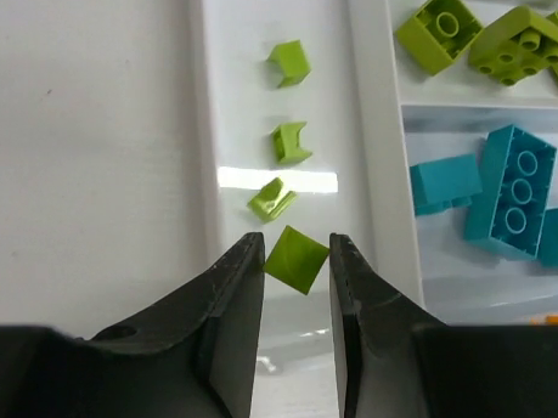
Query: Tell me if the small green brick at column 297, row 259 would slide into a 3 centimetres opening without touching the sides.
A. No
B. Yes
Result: B.
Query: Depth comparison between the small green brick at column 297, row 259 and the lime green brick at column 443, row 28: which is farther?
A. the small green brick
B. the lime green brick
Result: B.
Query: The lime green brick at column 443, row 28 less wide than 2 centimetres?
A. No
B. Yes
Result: A.
